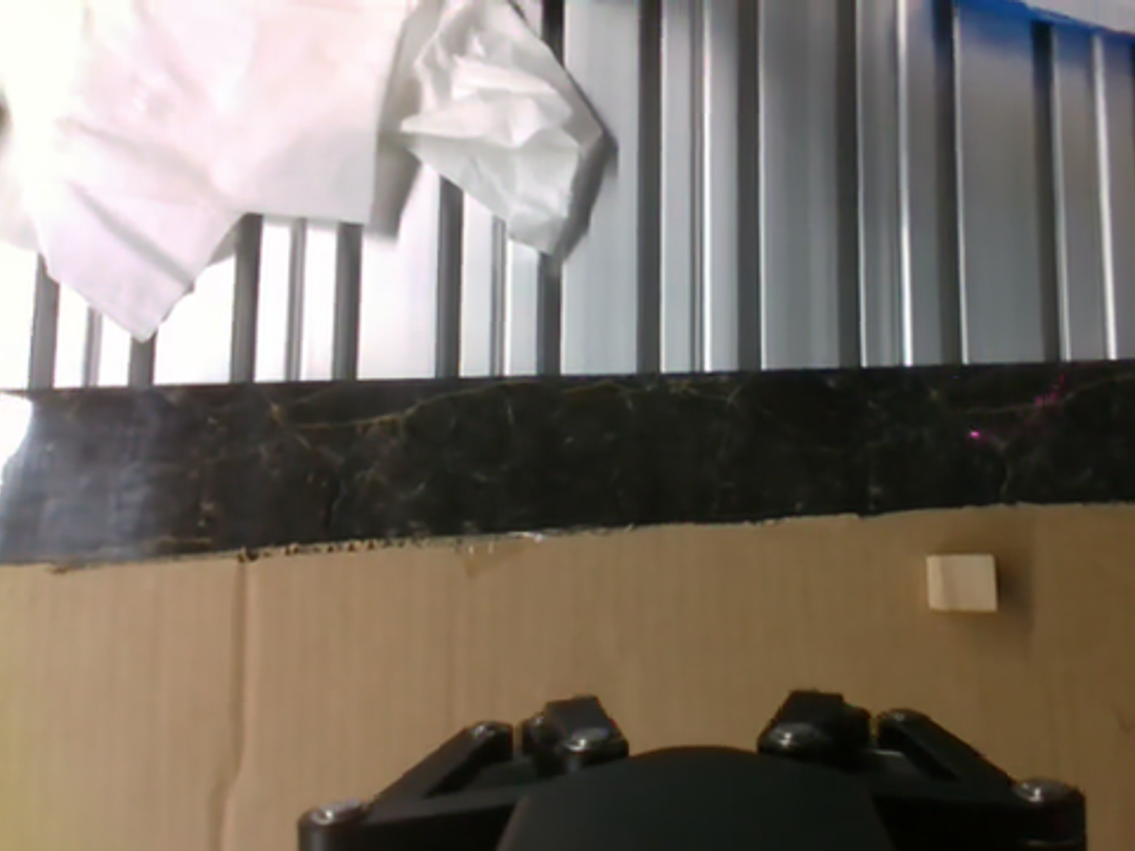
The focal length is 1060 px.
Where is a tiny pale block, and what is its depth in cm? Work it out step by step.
Location: (965, 582)
Endpoints: (928, 583), (996, 583)
Size in the image = 996 - 928 = 68 px
Real size ≈ 2.4 cm
Distance = focal length · real size / size in the image = 1060 · 2.4 / 68 = 37.4 cm
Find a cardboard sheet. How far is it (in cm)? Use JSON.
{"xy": [540, 639], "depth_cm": 39.9}
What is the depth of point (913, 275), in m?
0.425
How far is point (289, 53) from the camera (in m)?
0.428
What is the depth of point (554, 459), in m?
0.413
